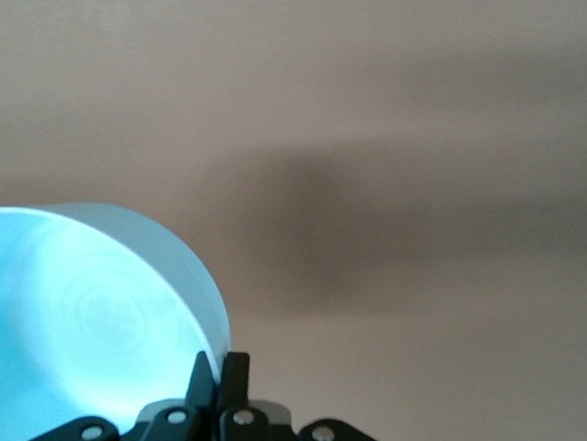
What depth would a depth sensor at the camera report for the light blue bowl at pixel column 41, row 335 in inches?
about 7.4in
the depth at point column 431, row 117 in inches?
about 11.7in
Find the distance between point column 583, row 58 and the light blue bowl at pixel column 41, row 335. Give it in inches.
about 12.3in
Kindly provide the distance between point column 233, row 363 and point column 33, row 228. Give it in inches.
about 3.6in
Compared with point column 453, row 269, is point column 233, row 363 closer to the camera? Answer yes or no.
yes
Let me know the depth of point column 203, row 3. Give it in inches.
about 11.2in
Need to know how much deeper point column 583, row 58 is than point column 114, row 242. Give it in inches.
about 5.8in
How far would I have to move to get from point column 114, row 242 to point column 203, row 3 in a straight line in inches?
about 8.0in
